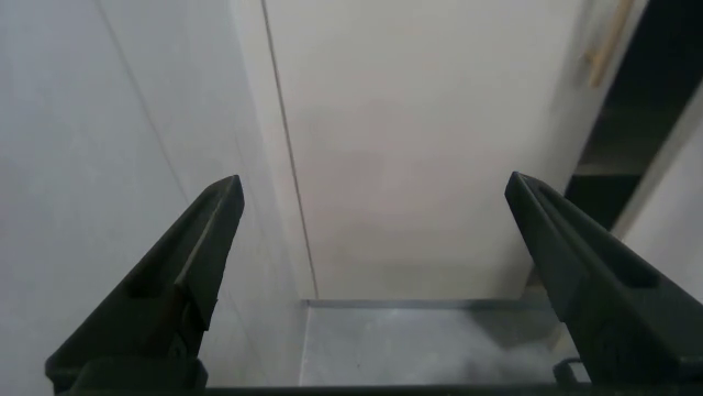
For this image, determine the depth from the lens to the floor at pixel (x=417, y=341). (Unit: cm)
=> 72.4
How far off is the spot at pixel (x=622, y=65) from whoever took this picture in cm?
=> 38.8
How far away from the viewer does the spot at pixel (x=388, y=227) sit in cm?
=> 54.7
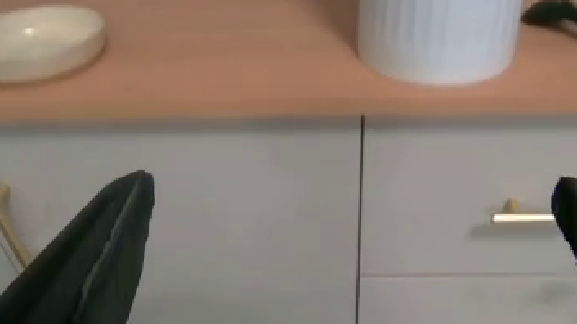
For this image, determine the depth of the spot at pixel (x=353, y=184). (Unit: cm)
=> 49.7
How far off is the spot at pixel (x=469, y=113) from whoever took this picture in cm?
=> 43.0
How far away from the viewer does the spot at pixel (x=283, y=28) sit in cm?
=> 55.3
